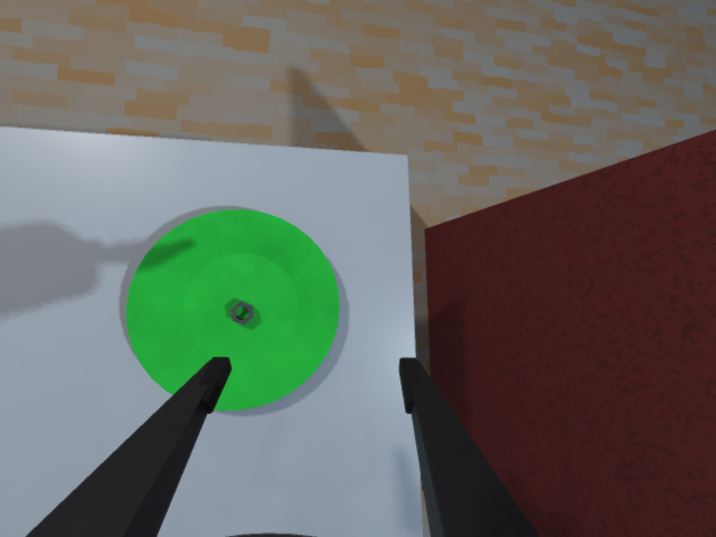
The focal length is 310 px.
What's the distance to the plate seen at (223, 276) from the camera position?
30.3 centimetres
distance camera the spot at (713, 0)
144.1 centimetres
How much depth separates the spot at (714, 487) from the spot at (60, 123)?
43.0 centimetres
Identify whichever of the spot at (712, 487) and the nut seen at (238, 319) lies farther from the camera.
the spot at (712, 487)
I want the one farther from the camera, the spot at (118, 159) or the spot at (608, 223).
the spot at (608, 223)
